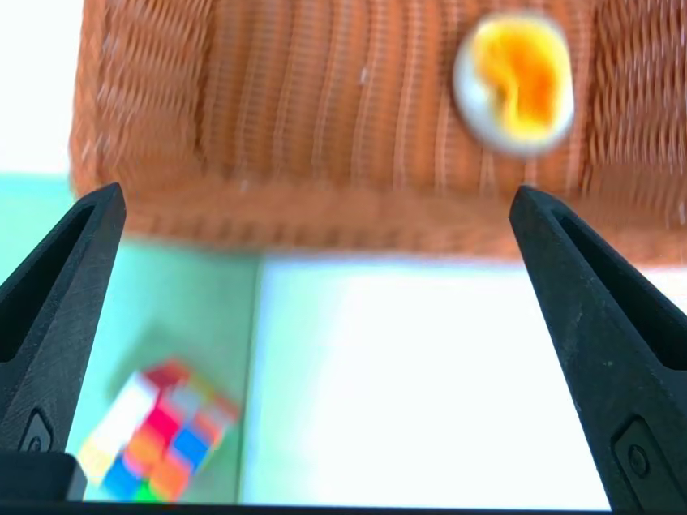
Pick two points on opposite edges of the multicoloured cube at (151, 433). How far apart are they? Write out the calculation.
Actual span ≈ 5.5 cm
Edge pixels: (112, 404), (198, 468)
Span in pixels = sqrt((198 - 112)^2 + (468 - 404)^2) = 107 px
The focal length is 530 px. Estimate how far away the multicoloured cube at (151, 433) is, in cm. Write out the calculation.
Distance = focal length * actual span / span in pixels = 530 * 5.5 / 107 = 27.2 cm
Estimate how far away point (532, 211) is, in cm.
10.8
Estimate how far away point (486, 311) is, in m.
0.299
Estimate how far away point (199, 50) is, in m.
0.332
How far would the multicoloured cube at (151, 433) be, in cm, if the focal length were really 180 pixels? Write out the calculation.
Distance = focal length * actual span / span in pixels = 180 * 5.5 / 107 = 9.3 cm
